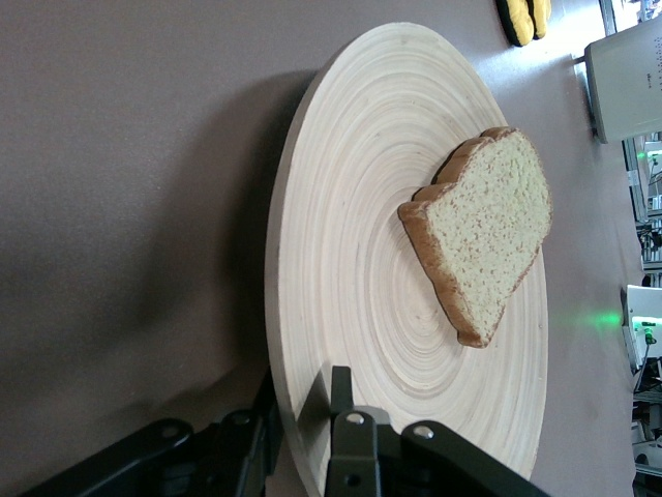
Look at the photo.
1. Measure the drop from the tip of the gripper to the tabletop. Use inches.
The drop is 0.9 inches.
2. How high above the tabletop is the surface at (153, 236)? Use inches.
Its height is 0.0 inches.
